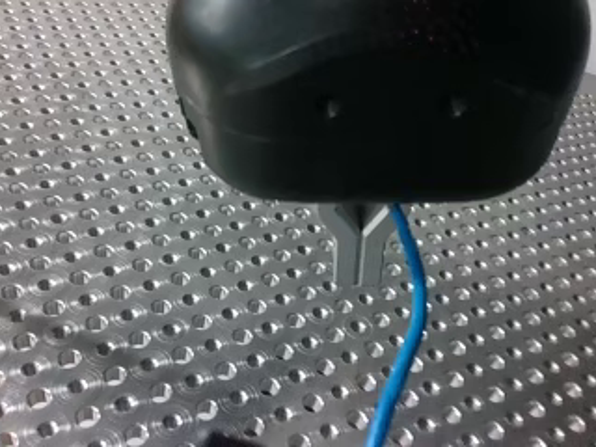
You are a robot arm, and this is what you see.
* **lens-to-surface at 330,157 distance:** 8.8 centimeters
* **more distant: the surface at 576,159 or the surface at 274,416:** the surface at 576,159
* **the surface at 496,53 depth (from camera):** 7.6 centimeters
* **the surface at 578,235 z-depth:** 38.1 centimeters
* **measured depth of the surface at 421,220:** 35.7 centimeters
